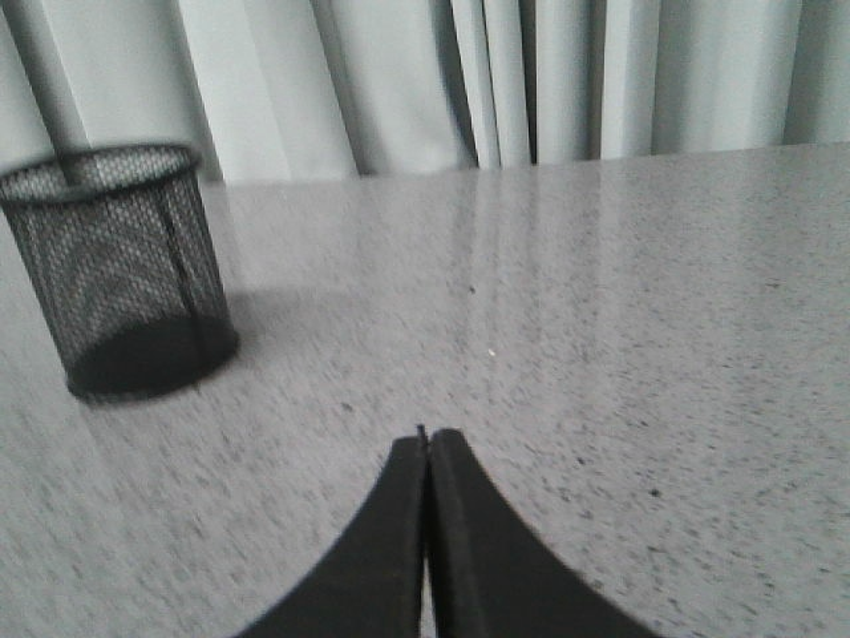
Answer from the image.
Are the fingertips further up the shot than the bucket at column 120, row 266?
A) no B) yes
A
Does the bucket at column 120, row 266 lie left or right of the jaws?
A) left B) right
A
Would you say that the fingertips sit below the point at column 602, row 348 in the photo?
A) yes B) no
A
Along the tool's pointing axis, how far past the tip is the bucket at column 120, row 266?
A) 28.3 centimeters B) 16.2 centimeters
B
